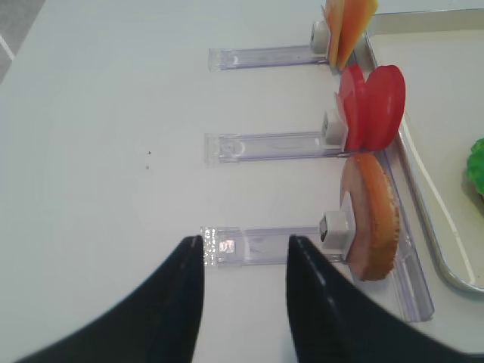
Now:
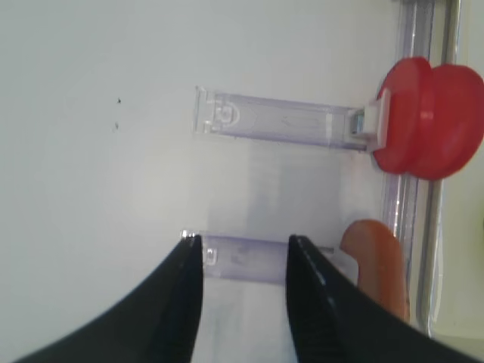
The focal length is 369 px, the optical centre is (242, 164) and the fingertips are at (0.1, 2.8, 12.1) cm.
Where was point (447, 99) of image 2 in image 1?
[378, 84]
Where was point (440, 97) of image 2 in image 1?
[374, 87]
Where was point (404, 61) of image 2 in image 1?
[345, 75]
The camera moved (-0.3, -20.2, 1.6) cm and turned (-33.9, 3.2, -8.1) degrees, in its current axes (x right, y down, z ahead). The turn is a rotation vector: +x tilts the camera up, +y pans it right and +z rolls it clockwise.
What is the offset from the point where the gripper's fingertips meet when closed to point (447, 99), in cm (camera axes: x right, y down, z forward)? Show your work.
Same point in image 1: (378, 84)
Lens distortion: small
Without the rotation = (378, 84) rotated by (33.9, -3.2, 8.1) degrees = (433, -181)
Parallax in y = -181 − 99 = -280 px
Pixels from centre = -181 − 164 = -345 px
Depth = (focal length × move down − pixels from centre × move ahead) / parallax = (369 × (-20.2) − (-345) × 1.6) / (-280) = (-7453.8 − (-552)) / (-280) = -6901.8 / (-280) = 24.6 cm
Right of the camera ≈ 13.5 cm
Down from the camera ≈ -4.3 cm
Offset = (right, down, depth) − fingertips = (13.5, -4.3, 24.6) − (0.1, 2.8, 12.1) = (13.4, -7.1, 12.5) cm
If I closed now, would that point be between the fingertips? no
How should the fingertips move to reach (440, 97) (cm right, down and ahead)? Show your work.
Same point in image 1: (374, 87)
Lens distortion: small
Without the rotation = (374, 87) rotated by (33.9, -3.2, 8.1) degrees = (426, -176)
Parallax in y = -176 − 97 = -273 px
Pixels from centre = -176 − 164 = -340 px
Depth = (focal length × move down − pixels from centre × move ahead) / parallax = (369 × (-20.2) − (-340) × 1.6) / (-273) = (-7453.8 − (-544)) / (-273) = -6909.8 / (-273) = 25.3 cm
Right of the camera ≈ 13.4 cm
Down from the camera ≈ -4.6 cm
Offset = (right, down, depth) − fingertips = (13.4, -4.6, 25.3) − (0.1, 2.8, 12.1) = (13.3, -7.4, 13.2) cm
If I closed now, would that point be between the fingertips? no
